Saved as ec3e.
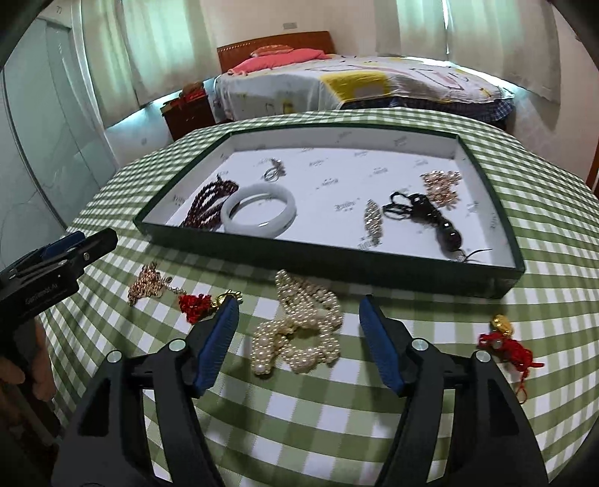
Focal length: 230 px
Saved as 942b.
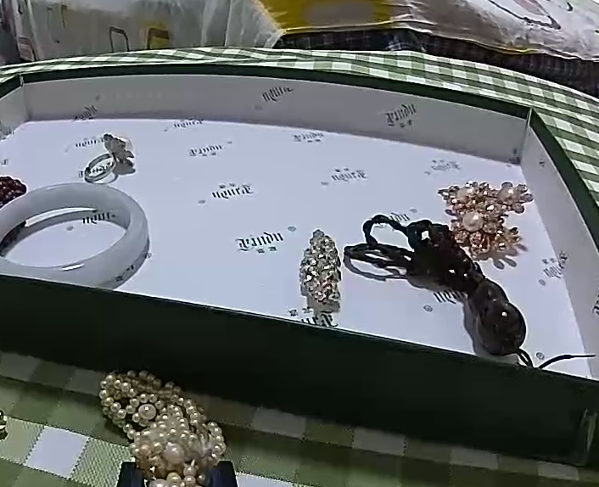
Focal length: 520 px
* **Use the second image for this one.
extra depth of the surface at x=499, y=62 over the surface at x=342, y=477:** 0.709 m
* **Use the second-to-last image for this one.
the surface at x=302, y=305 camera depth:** 0.137 m
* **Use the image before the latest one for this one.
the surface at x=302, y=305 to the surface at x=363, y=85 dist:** 0.622 m
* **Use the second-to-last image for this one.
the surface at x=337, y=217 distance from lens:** 0.193 m
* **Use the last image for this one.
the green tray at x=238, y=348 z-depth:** 0.128 m
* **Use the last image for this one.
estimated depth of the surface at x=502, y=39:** 0.819 m
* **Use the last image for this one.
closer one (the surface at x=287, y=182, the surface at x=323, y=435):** the surface at x=323, y=435
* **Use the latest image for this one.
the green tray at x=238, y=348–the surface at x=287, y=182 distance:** 0.133 m
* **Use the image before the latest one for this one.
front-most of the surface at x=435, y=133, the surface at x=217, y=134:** the surface at x=435, y=133
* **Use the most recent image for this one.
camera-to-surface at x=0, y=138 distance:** 0.299 m
